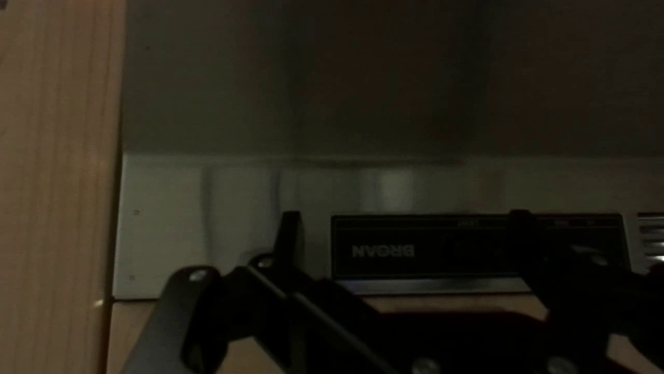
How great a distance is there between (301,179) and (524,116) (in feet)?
0.338

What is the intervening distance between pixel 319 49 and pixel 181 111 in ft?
0.211

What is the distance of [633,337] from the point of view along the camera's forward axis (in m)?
0.116

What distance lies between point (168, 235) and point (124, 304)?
0.114 ft

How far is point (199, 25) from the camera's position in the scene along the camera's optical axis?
0.119m

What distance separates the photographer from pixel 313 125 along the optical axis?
6.52 inches

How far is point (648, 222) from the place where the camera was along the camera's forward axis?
0.190 metres

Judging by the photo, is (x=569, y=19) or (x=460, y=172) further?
(x=460, y=172)

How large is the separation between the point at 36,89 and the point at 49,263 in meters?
0.084

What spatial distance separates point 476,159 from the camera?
7.49 inches

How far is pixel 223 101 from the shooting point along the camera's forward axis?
5.90 inches

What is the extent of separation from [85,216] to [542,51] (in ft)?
0.657

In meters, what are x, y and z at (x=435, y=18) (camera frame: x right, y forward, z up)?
(0.032, 0.120, 0.053)

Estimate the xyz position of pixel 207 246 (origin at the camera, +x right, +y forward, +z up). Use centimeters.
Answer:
(-5.8, 17.3, -2.7)

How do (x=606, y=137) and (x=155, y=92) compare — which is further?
(x=606, y=137)

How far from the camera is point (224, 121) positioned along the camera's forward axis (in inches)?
6.32

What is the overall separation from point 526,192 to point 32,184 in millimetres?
234

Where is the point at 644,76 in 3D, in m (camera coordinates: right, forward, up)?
(0.118, 0.145, 0.042)

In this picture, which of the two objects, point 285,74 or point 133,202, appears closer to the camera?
point 285,74

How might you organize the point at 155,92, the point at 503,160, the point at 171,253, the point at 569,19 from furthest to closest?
1. the point at 503,160
2. the point at 171,253
3. the point at 155,92
4. the point at 569,19

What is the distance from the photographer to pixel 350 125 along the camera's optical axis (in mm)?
167

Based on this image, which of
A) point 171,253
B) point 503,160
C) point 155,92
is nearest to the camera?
point 155,92

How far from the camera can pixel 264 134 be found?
16.9 cm
